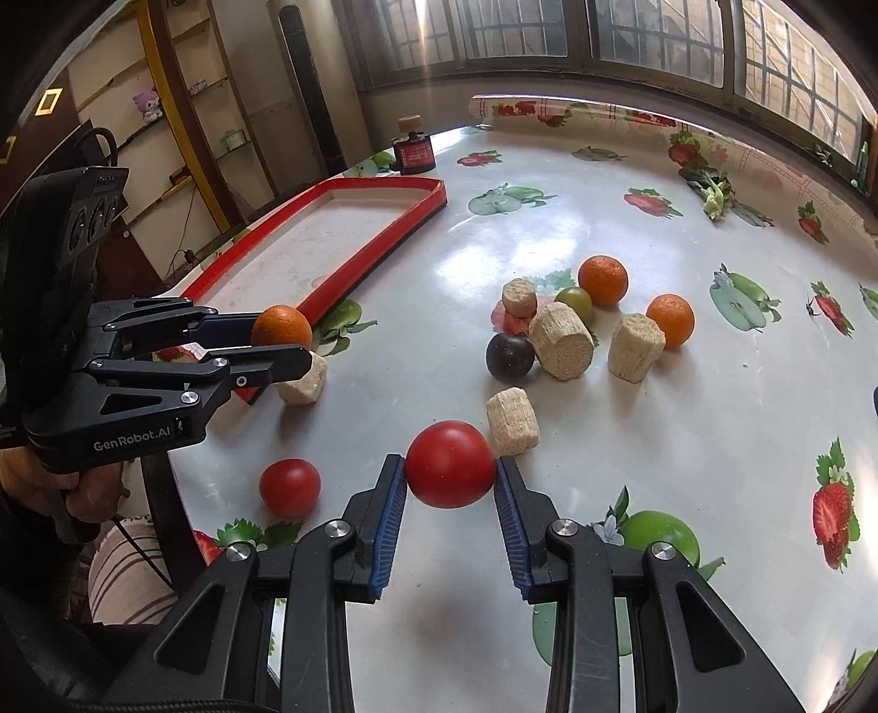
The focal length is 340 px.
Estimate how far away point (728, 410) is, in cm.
15.5
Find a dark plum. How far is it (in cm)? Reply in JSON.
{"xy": [511, 357], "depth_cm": 18.0}
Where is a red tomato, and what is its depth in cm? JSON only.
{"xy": [450, 464], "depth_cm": 10.7}
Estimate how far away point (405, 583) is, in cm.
13.6
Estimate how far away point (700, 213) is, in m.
0.293
